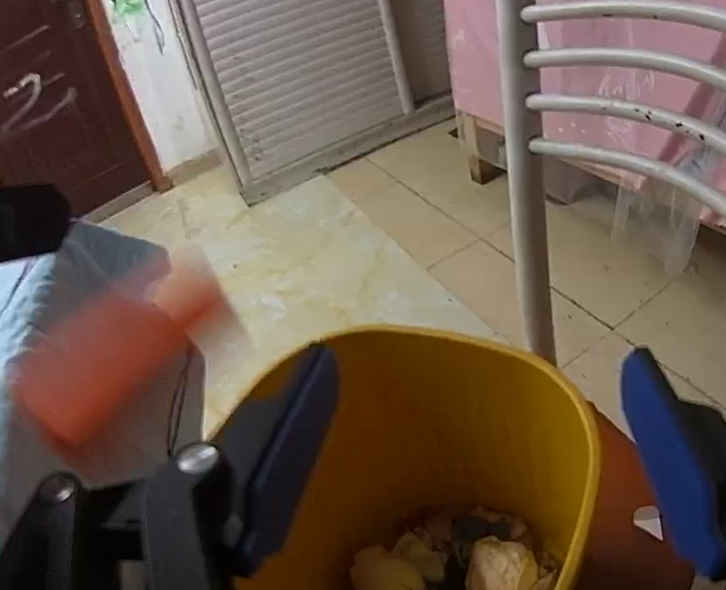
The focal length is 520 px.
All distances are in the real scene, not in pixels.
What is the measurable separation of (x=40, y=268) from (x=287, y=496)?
0.271 meters

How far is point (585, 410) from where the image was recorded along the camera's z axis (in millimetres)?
233

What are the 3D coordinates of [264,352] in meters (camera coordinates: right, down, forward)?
(-0.260, 0.150, 1.342)

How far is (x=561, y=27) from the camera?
39.33 inches

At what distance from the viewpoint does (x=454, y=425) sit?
0.357m

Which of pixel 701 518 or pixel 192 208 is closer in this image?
pixel 701 518

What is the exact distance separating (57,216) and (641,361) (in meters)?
0.153

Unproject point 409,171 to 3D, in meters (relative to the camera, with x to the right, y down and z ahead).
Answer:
(0.162, -0.443, 1.842)

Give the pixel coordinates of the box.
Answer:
(106, 359)

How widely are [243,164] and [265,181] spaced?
0.374ft

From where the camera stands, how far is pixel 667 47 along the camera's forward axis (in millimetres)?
802

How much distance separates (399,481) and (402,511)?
0.044 meters

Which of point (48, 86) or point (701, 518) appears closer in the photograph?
point (701, 518)

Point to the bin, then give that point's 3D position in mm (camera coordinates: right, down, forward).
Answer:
(555, 418), at (103, 70, 269)

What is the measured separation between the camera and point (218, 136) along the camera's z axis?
1.820 m

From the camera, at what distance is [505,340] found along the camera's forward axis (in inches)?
44.98

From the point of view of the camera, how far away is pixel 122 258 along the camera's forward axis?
39.7 cm

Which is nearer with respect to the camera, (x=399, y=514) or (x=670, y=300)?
(x=399, y=514)

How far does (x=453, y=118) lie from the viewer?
2.101 metres
